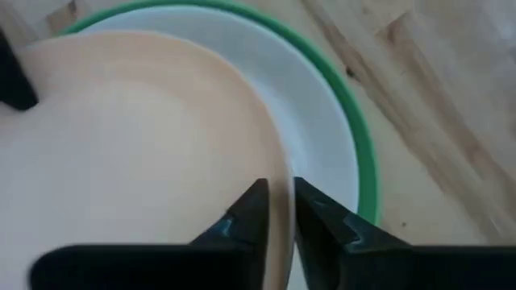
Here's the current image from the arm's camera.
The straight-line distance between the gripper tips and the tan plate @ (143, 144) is 8 centimeters.
